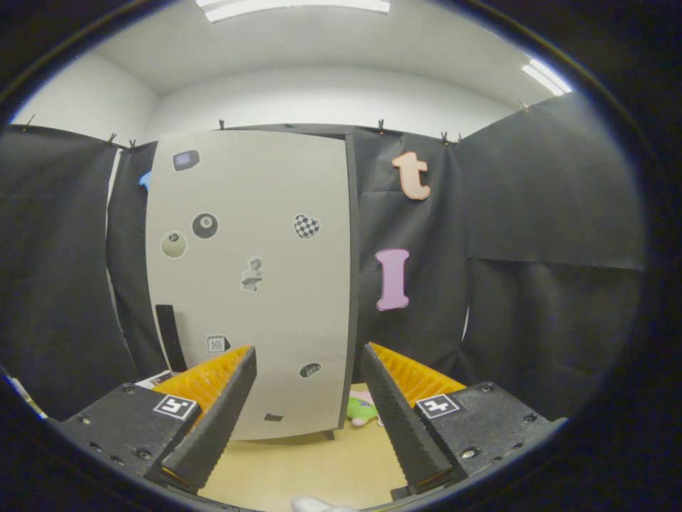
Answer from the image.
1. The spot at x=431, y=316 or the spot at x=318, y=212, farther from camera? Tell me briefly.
the spot at x=431, y=316
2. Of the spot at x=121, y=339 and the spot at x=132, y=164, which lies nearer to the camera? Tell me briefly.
Pretty sure it's the spot at x=121, y=339.
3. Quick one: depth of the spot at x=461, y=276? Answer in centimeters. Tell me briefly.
98.8 centimetres from the camera.
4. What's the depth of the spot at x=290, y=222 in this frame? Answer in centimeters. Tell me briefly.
36.9 centimetres or so.
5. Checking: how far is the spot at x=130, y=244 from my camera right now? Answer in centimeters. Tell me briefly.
Looks like 68.7 centimetres.
